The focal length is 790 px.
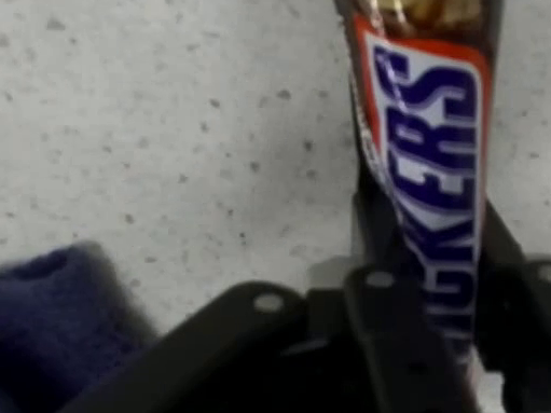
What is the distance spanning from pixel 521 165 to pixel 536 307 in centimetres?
7.4

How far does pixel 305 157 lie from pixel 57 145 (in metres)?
0.057

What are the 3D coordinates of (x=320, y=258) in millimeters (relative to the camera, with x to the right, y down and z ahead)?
(11, 13, 200)

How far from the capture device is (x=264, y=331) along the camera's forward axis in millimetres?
115

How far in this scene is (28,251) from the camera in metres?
0.196

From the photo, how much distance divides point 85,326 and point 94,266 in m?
0.018

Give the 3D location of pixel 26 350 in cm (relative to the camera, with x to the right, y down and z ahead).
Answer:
(-5.8, 3.3, 18.6)

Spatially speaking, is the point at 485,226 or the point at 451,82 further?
the point at 485,226

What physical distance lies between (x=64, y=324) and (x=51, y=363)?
0.037 ft

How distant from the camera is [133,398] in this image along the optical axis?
10.1 centimetres

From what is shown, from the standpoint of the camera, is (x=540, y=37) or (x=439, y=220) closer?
(x=439, y=220)

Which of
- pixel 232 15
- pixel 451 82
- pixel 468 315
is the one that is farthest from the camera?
pixel 232 15

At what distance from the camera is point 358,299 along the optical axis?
0.410 feet

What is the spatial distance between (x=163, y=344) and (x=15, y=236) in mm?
95

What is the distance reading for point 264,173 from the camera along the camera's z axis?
0.186 metres

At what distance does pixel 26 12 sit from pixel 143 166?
0.043 meters

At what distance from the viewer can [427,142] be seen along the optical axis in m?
0.129

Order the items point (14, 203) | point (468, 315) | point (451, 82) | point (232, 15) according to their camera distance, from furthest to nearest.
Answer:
1. point (14, 203)
2. point (232, 15)
3. point (468, 315)
4. point (451, 82)

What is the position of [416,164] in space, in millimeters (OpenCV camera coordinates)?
(24, -7, 132)

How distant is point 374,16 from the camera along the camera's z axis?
120 millimetres

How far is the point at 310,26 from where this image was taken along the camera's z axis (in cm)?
16.7

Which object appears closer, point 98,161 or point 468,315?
point 468,315

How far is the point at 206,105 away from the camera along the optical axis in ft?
0.578
